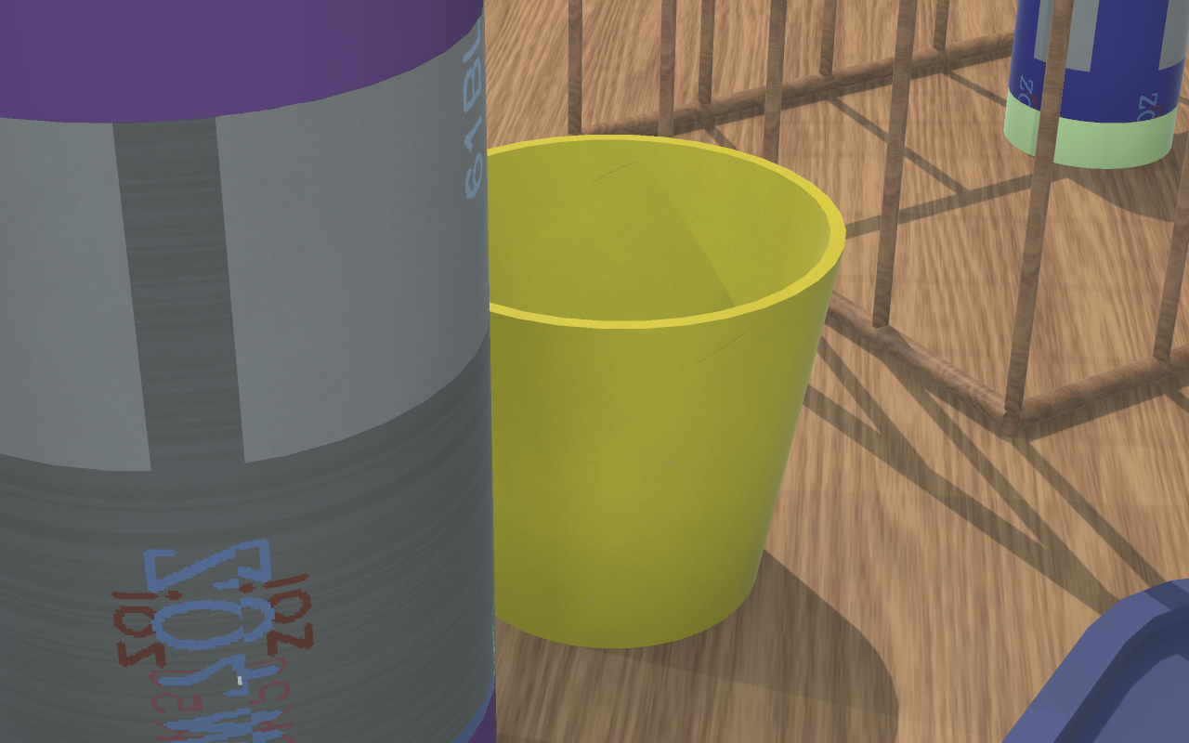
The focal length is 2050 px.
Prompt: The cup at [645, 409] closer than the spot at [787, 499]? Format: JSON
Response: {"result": true}

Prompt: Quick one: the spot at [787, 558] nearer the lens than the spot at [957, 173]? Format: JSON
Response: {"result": true}

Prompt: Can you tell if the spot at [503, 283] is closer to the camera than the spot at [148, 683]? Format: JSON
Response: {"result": false}

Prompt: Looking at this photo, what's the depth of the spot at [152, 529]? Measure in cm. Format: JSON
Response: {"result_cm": 27.2}

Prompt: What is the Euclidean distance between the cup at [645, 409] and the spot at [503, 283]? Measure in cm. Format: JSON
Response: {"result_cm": 7.6}

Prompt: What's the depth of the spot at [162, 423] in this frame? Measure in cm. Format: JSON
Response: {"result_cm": 26.4}

